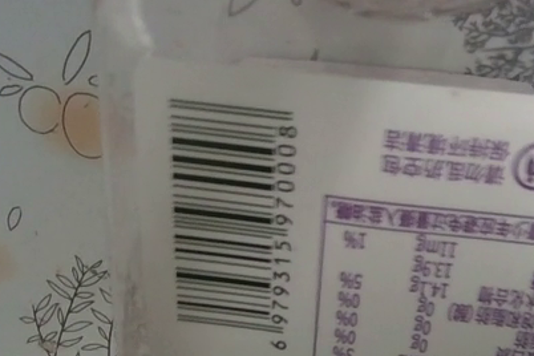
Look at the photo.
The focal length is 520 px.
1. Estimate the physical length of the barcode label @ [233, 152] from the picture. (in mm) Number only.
27
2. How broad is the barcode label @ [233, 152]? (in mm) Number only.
14
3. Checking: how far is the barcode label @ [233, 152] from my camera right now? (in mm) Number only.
58
